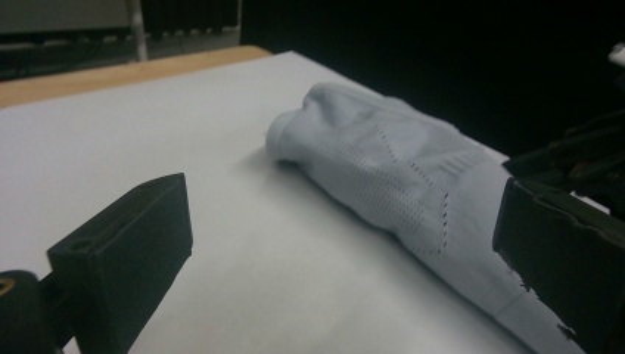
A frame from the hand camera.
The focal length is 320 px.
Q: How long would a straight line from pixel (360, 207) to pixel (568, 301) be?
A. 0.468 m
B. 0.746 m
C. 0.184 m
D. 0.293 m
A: C.
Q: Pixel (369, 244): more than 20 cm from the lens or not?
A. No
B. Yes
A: B.
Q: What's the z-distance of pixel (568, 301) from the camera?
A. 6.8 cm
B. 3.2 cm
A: A.
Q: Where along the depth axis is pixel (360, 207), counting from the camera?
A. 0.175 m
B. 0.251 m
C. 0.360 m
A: B.
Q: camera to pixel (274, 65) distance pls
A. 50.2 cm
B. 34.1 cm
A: A.
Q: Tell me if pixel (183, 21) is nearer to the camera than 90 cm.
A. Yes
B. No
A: B.
